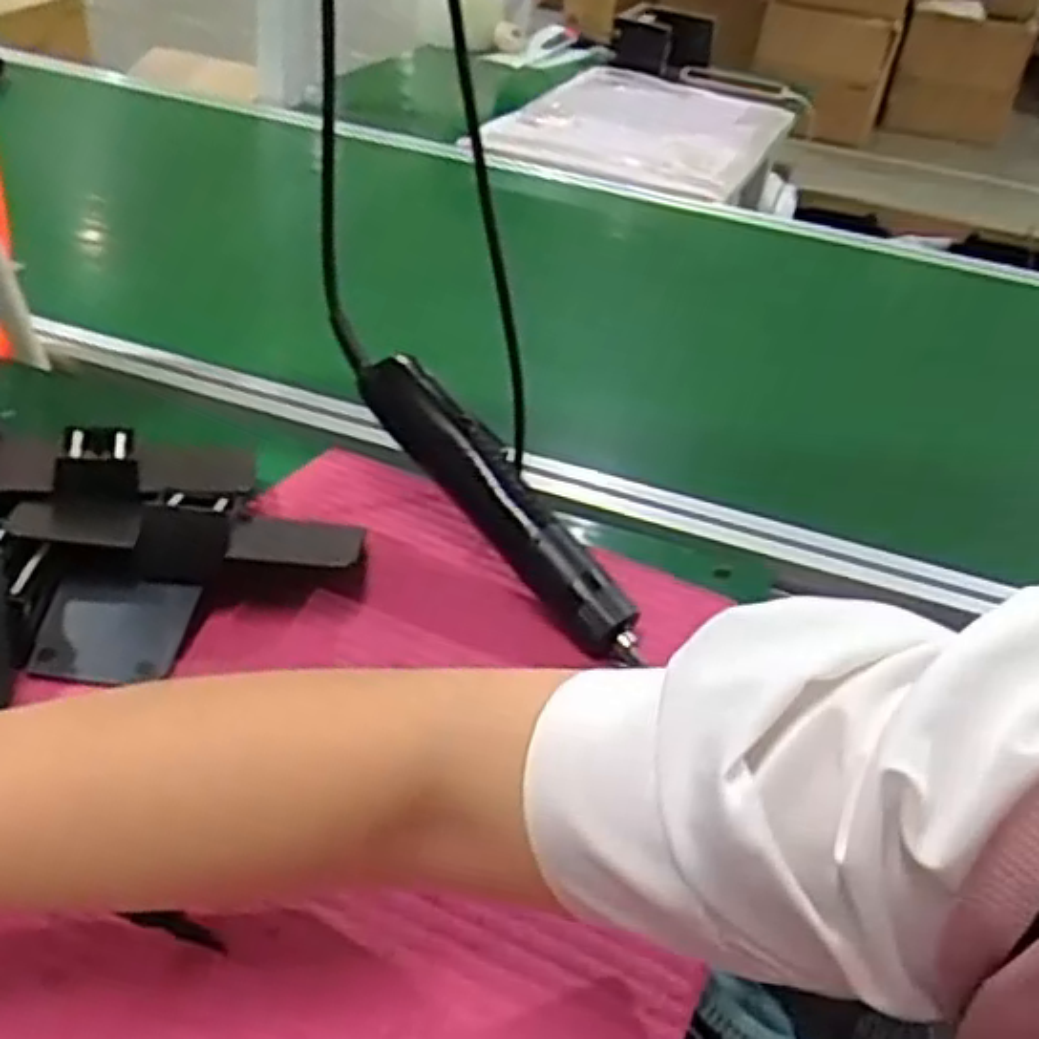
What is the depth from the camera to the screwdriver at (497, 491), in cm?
56.4
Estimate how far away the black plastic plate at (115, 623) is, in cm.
49.9
